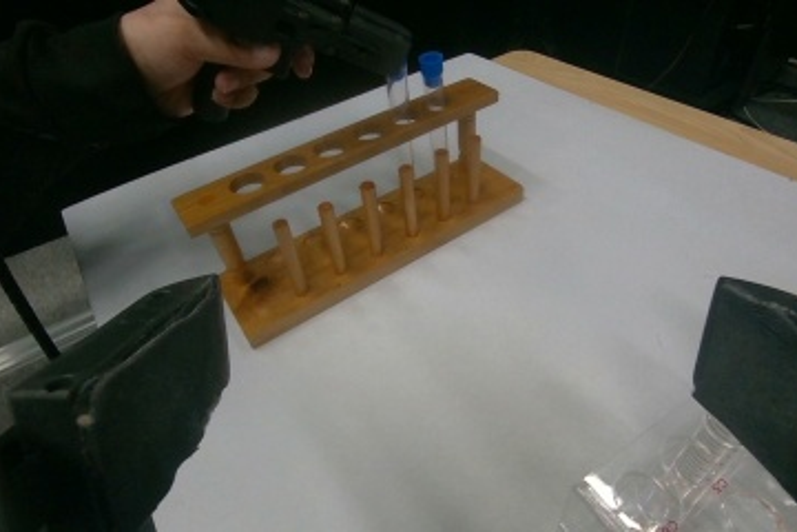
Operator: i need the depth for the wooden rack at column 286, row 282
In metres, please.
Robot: 0.332 metres
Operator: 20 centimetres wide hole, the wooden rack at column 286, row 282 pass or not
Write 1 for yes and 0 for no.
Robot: 1
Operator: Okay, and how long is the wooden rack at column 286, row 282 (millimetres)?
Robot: 213 millimetres
